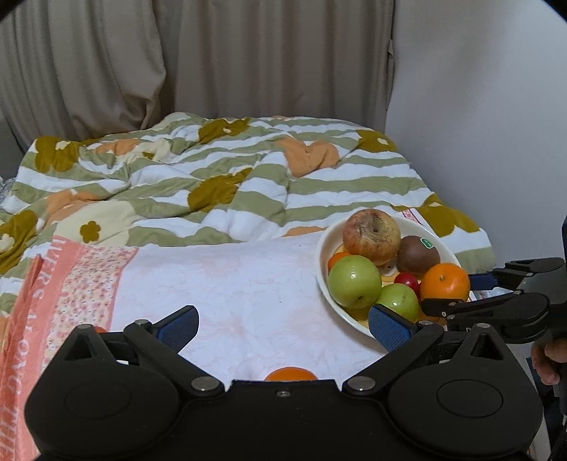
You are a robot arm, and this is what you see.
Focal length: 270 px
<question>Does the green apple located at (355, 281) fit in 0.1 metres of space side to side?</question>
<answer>Yes</answer>
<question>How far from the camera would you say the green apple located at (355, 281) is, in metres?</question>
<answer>Roughly 0.246 metres</answer>
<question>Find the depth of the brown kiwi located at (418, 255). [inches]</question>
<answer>Roughly 12.0 inches</answer>
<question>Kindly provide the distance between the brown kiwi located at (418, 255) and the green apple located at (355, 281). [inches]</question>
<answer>Roughly 4.7 inches</answer>
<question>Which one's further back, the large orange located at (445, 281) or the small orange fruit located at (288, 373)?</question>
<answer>The large orange</answer>
